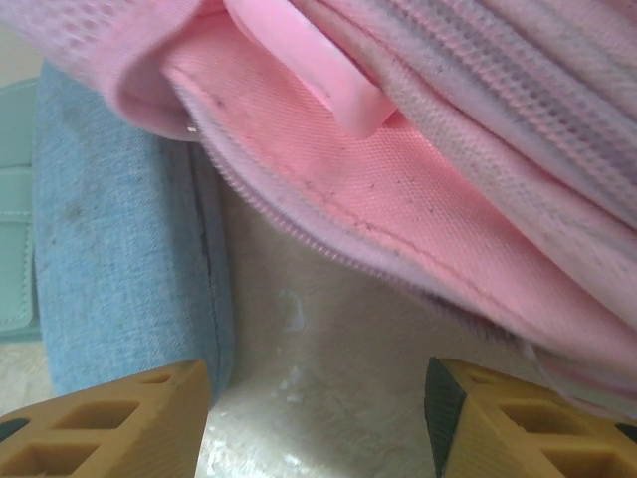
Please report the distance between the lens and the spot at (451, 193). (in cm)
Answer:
7 cm.
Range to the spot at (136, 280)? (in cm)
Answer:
11 cm.
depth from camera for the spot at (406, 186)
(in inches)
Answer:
3 in.
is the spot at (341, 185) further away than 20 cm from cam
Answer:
No.
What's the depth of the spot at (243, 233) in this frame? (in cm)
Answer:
14 cm.
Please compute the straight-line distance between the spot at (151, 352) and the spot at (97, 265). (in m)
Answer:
0.03 m.
